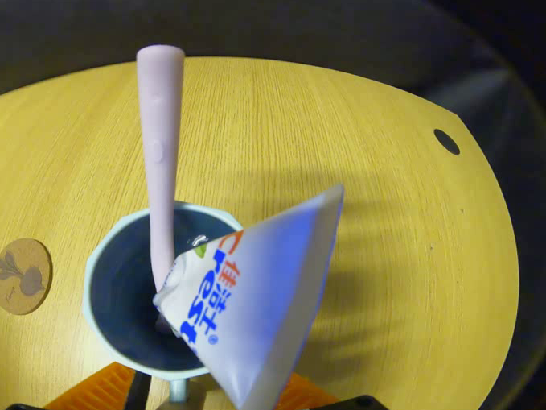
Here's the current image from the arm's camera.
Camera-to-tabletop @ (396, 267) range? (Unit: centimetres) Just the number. 22.2
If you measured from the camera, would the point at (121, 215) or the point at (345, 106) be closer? point at (121, 215)
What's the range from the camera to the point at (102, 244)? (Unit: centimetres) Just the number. 8.9
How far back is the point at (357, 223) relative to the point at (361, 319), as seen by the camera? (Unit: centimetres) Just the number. 4.5
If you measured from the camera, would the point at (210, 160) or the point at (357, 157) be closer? point at (210, 160)
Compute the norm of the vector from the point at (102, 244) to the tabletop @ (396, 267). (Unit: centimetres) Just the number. 23.7
